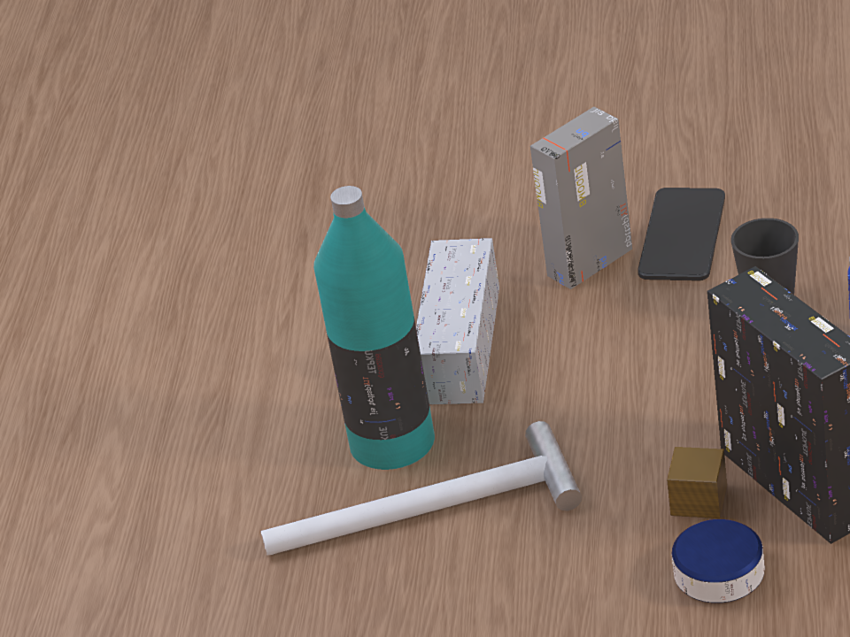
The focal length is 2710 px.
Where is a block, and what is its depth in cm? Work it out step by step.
Pixel: (697, 482)
Edges: (695, 517), (698, 448)
Span in pixels = sqrt((698 - 695)^2 + (517 - 448)^2) = 69 px
Physical span ≈ 6.7 cm
Depth = focal length * physical span / span in pixels = 2710 * 6.7 / 69 = 263.1 cm
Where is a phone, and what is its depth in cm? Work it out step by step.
Pixel: (682, 234)
Edges: (648, 227), (716, 240)
Span in pixels = sqrt((716 - 648)^2 + (240 - 227)^2) = 69 px
Physical span ≈ 7.9 cm
Depth = focal length * physical span / span in pixels = 2710 * 7.9 / 69 = 310.3 cm
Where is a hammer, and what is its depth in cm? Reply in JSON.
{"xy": [439, 496], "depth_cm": 265.6}
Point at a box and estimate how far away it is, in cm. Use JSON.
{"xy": [458, 319], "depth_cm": 279.5}
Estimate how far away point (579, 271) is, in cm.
291.8
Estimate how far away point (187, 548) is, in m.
2.678
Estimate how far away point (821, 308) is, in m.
2.840
